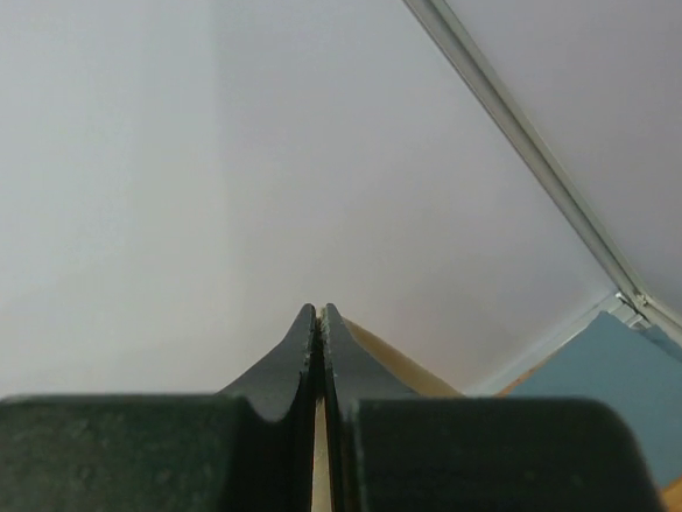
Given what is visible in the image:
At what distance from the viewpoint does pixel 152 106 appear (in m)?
0.522

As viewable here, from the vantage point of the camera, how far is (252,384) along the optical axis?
0.274 ft

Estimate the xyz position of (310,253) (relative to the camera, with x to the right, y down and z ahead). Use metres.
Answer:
(-0.045, -0.003, 0.661)

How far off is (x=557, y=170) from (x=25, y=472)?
2.311 ft

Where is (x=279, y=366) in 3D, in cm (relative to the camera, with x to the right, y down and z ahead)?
(-1.3, 2.3, 9.3)

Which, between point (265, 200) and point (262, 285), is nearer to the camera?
point (265, 200)

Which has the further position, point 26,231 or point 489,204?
point 489,204

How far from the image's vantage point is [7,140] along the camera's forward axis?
506mm

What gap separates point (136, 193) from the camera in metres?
0.566

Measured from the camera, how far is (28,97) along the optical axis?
0.490m

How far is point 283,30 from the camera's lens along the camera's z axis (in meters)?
0.513

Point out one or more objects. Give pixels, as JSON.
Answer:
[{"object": "beige strip", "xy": [381, 353]}]

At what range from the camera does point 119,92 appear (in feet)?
1.665

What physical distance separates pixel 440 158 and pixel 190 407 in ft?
2.069

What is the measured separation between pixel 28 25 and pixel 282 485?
1.917ft

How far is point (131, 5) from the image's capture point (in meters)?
0.470

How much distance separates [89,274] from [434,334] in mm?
542

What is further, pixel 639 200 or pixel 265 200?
pixel 265 200
